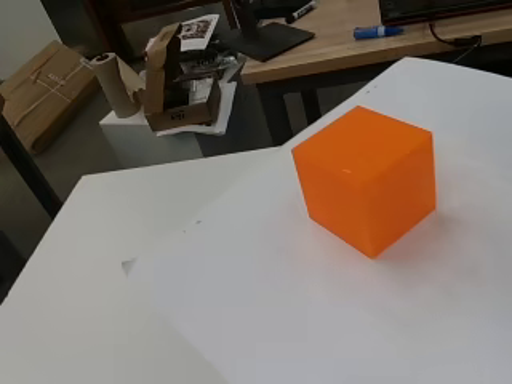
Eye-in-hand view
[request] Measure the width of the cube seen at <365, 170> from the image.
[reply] 7.9 cm
